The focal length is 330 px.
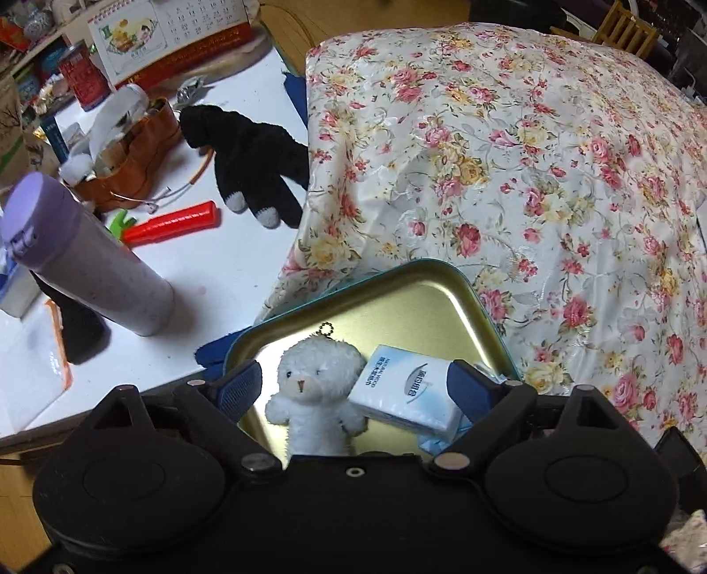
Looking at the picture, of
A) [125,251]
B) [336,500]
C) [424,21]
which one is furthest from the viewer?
[424,21]

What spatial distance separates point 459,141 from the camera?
0.24m

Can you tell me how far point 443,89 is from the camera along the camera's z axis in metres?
0.26

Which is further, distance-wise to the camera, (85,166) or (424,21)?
(424,21)

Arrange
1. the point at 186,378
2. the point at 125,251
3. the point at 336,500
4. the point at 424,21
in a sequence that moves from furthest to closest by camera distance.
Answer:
the point at 424,21 → the point at 186,378 → the point at 125,251 → the point at 336,500

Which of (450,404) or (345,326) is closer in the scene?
(450,404)

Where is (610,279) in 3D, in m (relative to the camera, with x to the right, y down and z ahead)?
(0.188, -0.007, 0.192)

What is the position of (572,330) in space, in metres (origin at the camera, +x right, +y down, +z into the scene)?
(0.151, 0.029, 0.194)

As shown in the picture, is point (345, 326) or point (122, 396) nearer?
point (122, 396)

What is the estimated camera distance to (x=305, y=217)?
222 millimetres

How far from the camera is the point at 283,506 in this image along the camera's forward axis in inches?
1.91

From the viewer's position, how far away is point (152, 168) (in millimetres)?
328

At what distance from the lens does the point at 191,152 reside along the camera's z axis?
34.6 centimetres

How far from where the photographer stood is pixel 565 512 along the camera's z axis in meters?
0.04

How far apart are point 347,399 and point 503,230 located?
0.531ft

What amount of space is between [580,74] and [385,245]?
35.8 cm

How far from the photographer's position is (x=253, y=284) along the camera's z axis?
281mm

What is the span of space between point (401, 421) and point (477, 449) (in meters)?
0.14

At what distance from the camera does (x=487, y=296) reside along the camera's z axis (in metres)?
0.23

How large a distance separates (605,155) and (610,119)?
7.5 centimetres

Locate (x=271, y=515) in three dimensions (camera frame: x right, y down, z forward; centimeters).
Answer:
(-1.5, 3.9, 4.6)

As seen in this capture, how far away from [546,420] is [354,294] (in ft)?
0.60

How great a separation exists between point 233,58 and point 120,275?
40.0 cm
